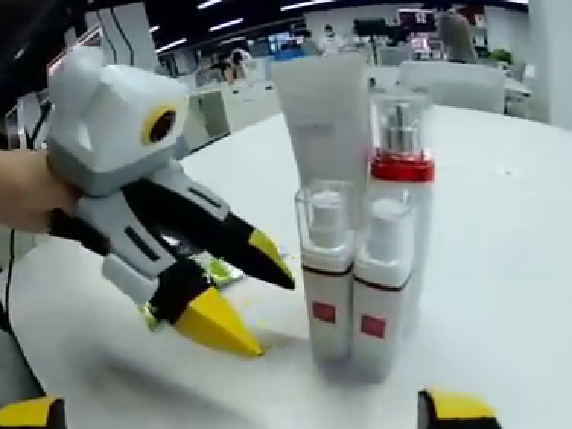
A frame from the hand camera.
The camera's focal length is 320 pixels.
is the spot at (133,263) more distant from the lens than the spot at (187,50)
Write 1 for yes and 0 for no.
0

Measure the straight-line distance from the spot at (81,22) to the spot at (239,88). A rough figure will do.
approx. 240 cm

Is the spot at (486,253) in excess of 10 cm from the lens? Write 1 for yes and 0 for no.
1

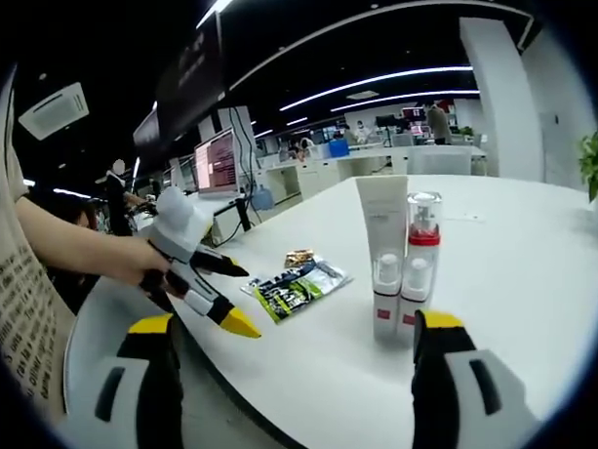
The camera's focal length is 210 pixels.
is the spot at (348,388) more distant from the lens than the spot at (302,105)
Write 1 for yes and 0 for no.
0

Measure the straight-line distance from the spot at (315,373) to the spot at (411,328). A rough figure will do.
approx. 12 cm

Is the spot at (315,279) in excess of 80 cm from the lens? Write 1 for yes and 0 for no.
0

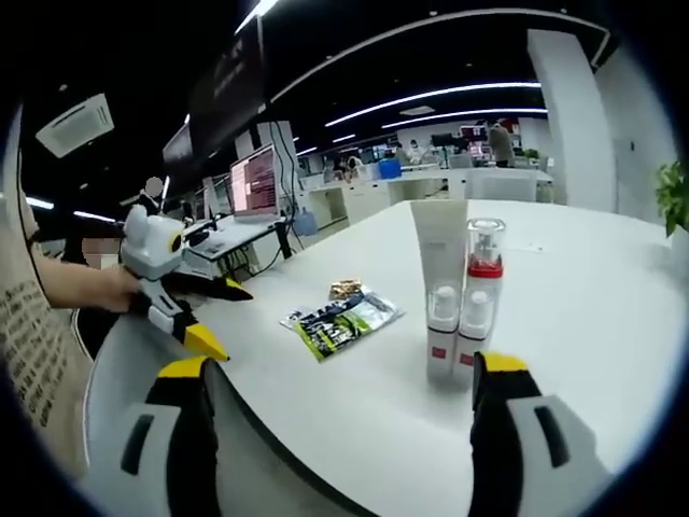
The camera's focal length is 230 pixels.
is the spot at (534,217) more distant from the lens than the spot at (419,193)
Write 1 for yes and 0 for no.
0

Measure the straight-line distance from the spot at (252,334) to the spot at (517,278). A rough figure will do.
approx. 51 cm

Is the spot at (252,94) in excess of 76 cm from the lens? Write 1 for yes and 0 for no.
0

